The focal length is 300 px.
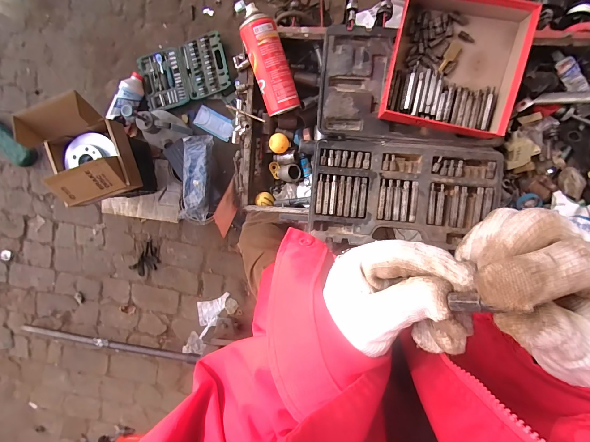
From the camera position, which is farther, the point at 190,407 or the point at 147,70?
the point at 147,70

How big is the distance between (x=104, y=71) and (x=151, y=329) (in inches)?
46.48

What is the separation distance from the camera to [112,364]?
1402 millimetres

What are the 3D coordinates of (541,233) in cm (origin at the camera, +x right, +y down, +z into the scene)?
(12.8, 0.7, 15.6)

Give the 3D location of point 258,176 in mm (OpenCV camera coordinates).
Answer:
(-80, -96, 649)

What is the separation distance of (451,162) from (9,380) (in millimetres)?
1952

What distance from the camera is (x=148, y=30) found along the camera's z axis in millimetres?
1308

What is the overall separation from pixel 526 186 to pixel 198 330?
4.235 feet

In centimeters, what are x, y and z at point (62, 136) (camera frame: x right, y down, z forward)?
(-88.9, -32.3, 115.2)

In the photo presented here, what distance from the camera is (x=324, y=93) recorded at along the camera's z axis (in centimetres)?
55.4

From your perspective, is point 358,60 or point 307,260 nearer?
point 307,260

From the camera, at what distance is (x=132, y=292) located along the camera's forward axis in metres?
1.375

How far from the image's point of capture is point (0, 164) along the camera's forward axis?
56.40 inches

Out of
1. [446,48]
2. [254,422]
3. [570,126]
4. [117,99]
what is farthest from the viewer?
[117,99]

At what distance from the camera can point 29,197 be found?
1.422m

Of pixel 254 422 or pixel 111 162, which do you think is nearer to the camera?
pixel 254 422

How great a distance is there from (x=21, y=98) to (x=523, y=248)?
1973 millimetres

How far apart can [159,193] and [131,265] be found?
0.351 metres

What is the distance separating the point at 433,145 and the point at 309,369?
0.470 meters

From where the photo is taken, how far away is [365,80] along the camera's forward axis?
54.9cm

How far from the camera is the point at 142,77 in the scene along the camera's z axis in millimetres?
1296

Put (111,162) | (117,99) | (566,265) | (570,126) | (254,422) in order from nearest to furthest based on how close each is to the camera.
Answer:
(566,265) → (254,422) → (570,126) → (111,162) → (117,99)

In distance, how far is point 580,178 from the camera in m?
0.537
